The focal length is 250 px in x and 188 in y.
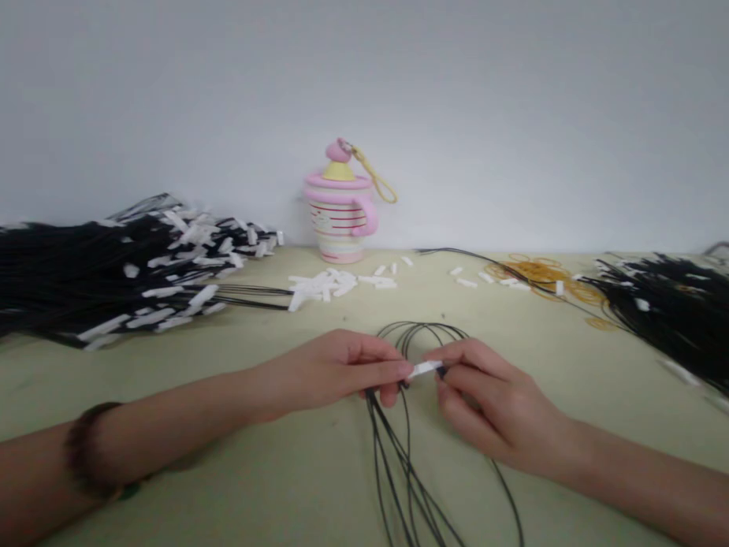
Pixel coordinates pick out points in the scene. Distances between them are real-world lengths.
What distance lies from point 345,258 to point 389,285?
0.331ft

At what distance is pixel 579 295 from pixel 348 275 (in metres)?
0.36

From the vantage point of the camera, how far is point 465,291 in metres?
0.35

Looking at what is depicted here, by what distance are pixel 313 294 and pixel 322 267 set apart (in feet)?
0.28

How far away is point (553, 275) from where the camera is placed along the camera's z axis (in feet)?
1.31

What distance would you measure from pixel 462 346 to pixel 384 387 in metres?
0.07

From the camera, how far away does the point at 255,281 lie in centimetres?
36.1

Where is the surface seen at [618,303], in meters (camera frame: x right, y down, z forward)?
(0.380, 0.061, 0.323)

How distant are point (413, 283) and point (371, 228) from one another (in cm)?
12.5

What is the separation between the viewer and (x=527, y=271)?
0.41 m

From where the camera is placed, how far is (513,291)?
35.3 centimetres

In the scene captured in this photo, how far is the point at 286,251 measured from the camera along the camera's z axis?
470mm

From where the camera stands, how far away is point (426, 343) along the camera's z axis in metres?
0.26

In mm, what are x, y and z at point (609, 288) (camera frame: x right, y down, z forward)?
(402, 34, 356)

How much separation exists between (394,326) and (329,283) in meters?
0.13

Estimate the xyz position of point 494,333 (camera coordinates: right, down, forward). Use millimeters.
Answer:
(152, 94, 274)

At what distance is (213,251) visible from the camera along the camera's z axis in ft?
1.31

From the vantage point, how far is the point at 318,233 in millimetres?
387
